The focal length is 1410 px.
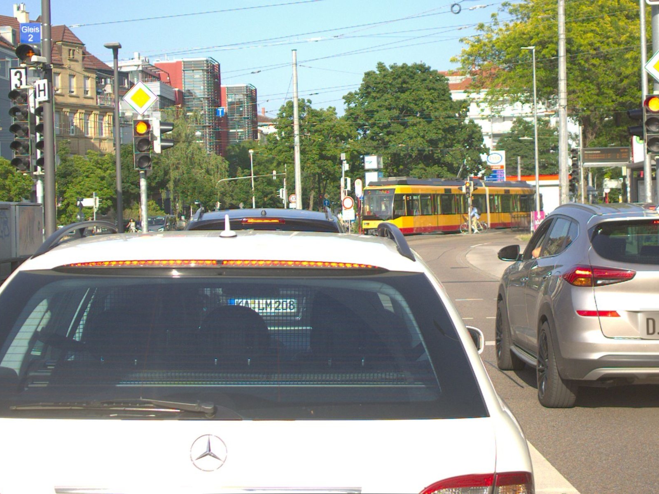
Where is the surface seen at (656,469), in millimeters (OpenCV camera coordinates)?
(2014, 1366, 8719)

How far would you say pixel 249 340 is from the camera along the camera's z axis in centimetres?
360

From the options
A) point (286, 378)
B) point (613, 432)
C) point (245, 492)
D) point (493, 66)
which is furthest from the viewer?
point (493, 66)

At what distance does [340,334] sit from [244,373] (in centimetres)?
38

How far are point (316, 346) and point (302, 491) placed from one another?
1.51ft

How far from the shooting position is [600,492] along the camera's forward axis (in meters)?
8.08

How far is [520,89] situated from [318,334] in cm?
6666

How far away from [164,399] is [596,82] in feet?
220

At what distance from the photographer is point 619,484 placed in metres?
8.31

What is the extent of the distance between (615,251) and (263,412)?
7.55 meters

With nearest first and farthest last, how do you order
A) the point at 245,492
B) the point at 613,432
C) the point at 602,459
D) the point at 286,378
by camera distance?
the point at 245,492
the point at 286,378
the point at 602,459
the point at 613,432

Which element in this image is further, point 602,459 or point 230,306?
point 602,459

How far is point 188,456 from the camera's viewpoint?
3.31 metres

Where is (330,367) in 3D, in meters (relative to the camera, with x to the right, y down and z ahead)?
(0.00, 0.30, 3.51)

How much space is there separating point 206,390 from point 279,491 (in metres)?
0.33

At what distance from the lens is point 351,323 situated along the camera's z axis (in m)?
3.57

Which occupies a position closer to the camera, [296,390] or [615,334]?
[296,390]

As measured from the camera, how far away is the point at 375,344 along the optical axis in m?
3.55

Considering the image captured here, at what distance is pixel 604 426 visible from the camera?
1049 cm

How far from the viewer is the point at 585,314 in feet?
34.4

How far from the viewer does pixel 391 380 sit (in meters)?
3.41

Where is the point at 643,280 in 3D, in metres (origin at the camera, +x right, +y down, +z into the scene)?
(2.31, 0.25, 10.37)

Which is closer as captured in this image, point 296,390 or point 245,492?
point 245,492
